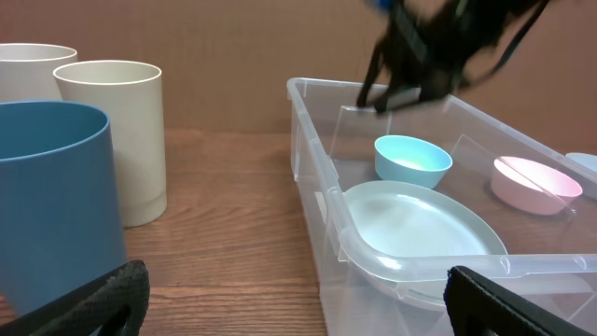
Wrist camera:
Left or right of the gripper: the plate seen at <413, 223>?
Answer:
Right
is the gripper right of the container seen at <378, 285>
Answer yes or no.
Answer:
No
How far should you strafe to line up with the blue cup seen at <62, 247>? Answer in mm. Roughly is fine. Say it as you would aloud.
Answer:
One hundred fifty-two millimetres left
From the wrist camera's point of view, how high or low is the container seen at <378, 285> relative to the gripper's aim? Answer in mm. Roughly is fine. Say it as you would aloud.
Answer:
Fifty-four millimetres down
Guess how far the container seen at <378, 285> is from the lens. Answer in mm. Roughly is fine. Say it as you would aloud.
Answer:
One hundred sixty-one millimetres
how far ahead of the gripper tips is the plate seen at <413, 223> along its axis
Answer in mm. Roughly is fine. Say it as you would aloud.
Answer:
Two hundred forty-one millimetres
